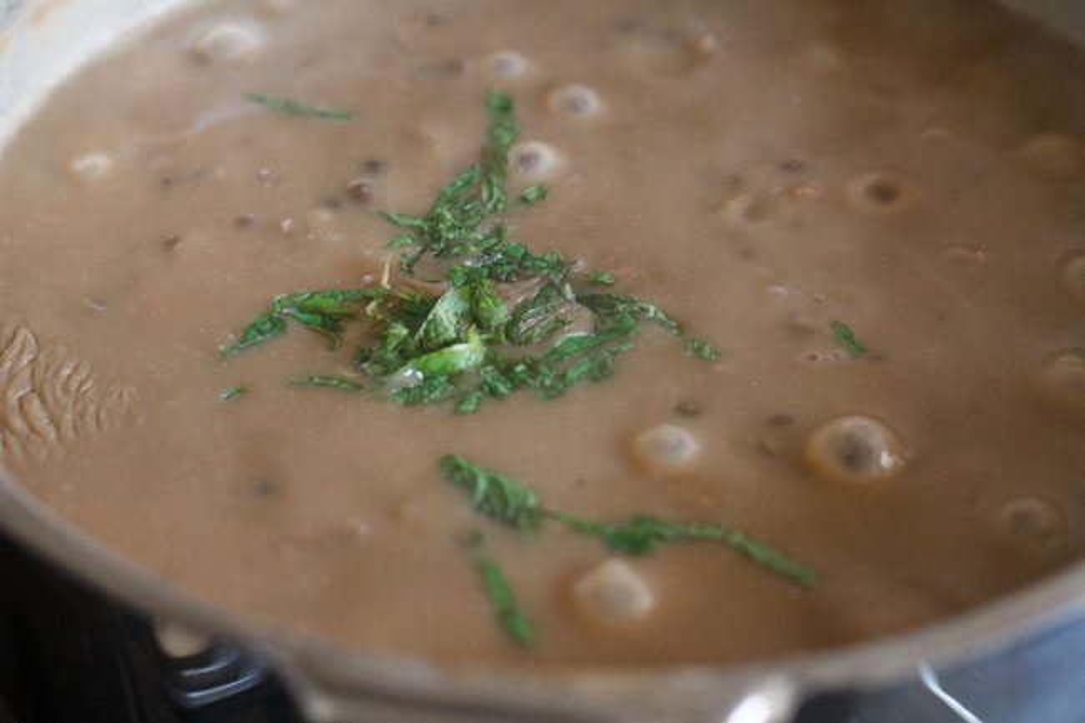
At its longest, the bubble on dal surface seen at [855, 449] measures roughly 18 millimeters.
